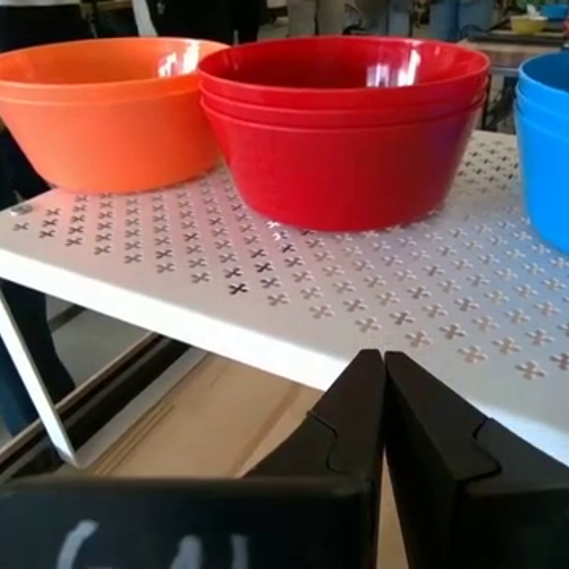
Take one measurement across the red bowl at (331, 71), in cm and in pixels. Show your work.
Actual span ≈ 12.2 cm
Edge pixels: (199, 72), (487, 72)
Span in pixels = 487 - 199 = 288 px
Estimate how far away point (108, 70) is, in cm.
30.3
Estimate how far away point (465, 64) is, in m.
0.227
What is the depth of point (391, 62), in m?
0.261
